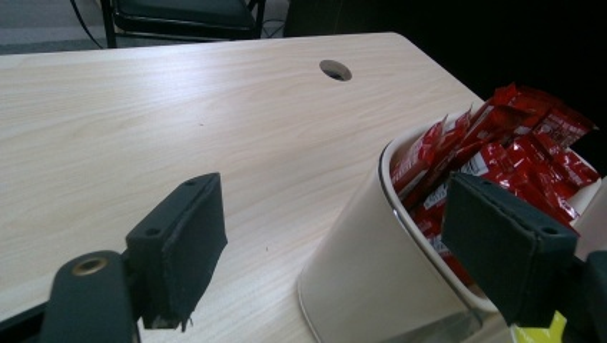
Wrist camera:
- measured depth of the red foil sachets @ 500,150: 5.2 in
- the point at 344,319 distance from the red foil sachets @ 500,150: 4.6 in
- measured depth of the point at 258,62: 15.6 in
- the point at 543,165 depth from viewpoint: 6.1 in
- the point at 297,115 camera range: 13.9 in
